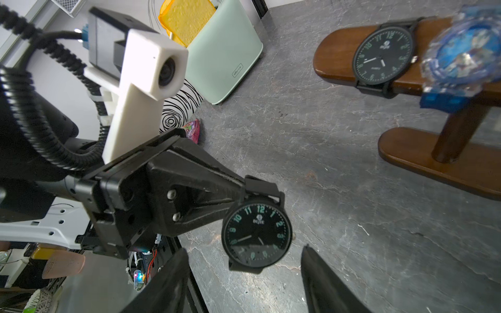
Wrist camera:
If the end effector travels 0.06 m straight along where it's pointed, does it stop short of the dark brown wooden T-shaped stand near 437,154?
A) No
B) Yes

B

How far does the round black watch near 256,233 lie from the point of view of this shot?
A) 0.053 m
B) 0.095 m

B

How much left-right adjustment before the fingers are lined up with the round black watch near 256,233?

Right by 0.005 m.

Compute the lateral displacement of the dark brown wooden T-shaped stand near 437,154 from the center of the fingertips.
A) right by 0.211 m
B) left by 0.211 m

A

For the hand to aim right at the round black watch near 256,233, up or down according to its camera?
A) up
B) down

A

